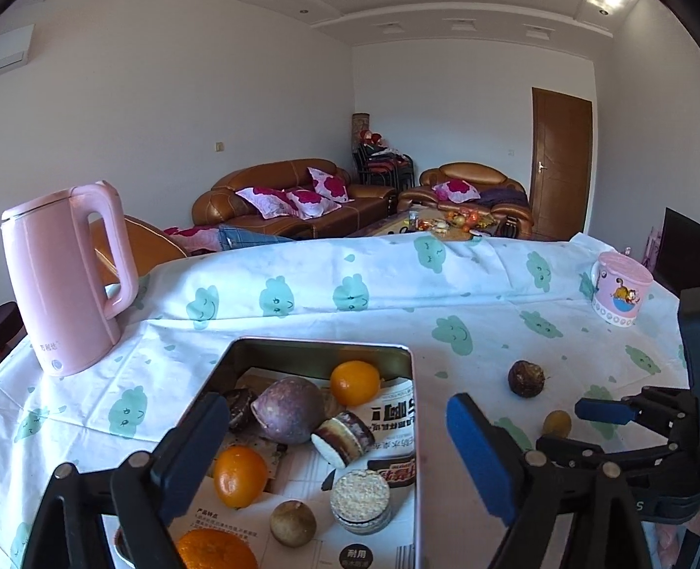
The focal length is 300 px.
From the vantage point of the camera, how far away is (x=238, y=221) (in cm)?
206.3

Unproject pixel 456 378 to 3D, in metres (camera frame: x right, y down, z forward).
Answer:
(0.098, 0.083, 0.252)

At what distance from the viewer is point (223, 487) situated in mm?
134

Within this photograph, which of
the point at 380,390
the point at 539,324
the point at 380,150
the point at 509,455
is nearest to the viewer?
the point at 509,455

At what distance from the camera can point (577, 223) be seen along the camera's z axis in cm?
323.5

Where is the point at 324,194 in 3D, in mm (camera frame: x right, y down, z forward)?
(-242, -895, 2871)

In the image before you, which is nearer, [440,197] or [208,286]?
[208,286]

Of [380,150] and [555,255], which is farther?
[380,150]

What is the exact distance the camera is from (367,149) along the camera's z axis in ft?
12.305

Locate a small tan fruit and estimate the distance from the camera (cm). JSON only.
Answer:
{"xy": [293, 523], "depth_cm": 11.8}

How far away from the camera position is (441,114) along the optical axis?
11.684ft

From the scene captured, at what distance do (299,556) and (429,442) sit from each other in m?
0.122

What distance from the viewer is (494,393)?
23.0cm

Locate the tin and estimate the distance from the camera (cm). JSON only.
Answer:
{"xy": [325, 345], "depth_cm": 23.6}

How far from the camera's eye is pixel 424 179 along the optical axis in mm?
3656

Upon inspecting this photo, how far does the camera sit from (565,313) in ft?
1.132

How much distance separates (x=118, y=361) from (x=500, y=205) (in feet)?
11.198

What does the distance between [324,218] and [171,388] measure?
229.0 centimetres

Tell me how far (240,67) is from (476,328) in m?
3.162

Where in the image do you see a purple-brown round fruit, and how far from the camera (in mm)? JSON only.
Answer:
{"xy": [288, 411], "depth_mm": 173}
